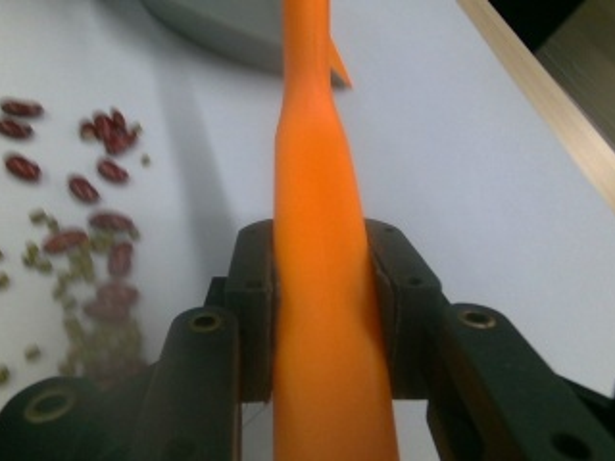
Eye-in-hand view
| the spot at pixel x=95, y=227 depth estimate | 16.1 cm. |
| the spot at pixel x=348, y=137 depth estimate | 24.3 cm. |
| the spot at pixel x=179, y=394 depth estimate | 5.3 cm. |
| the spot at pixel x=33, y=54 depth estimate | 20.2 cm. |
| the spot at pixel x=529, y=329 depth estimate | 20.4 cm. |
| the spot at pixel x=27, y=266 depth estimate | 14.4 cm. |
